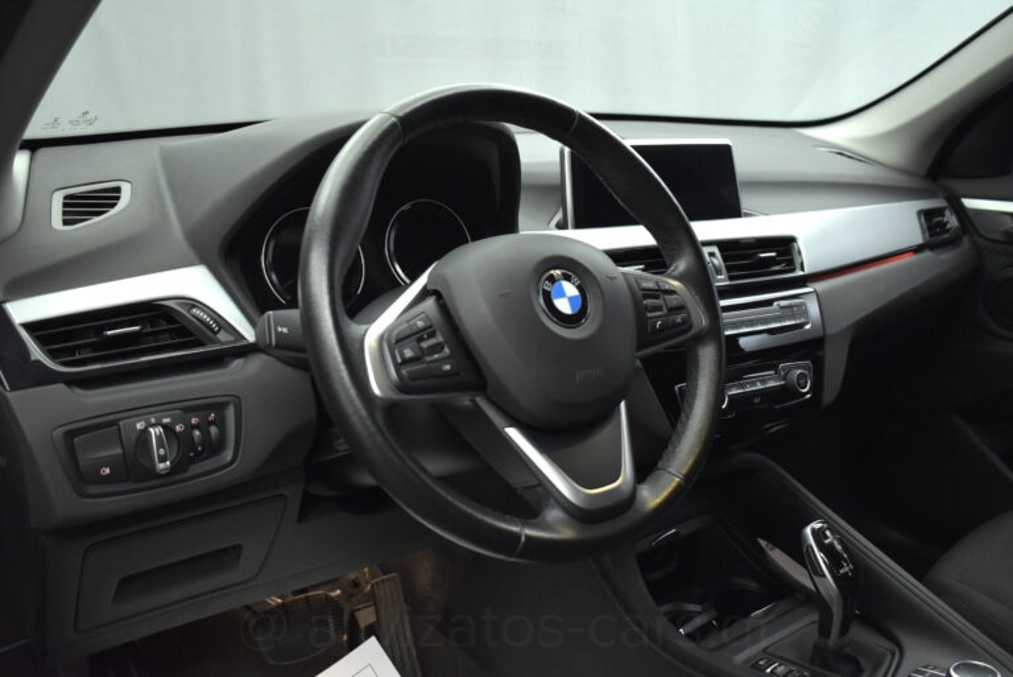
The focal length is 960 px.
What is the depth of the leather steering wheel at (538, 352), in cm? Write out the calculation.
Opposite edges: (504, 86), (504, 560)
Actual size ≈ 36.0 cm
Size in pixels = 560 - 86 = 474 px
Distance = focal length * actual size / size in pixels = 960 * 36.0 / 474 = 72.9 cm
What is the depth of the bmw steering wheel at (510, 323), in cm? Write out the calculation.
Opposite edges: (510, 87), (513, 561)
Actual size ≈ 36.0 cm
Size in pixels = sqrt((513 - 510)^2 + (561 - 87)^2) = 474 px
Distance = focal length * actual size / size in pixels = 960 * 36.0 / 474 = 72.9 cm
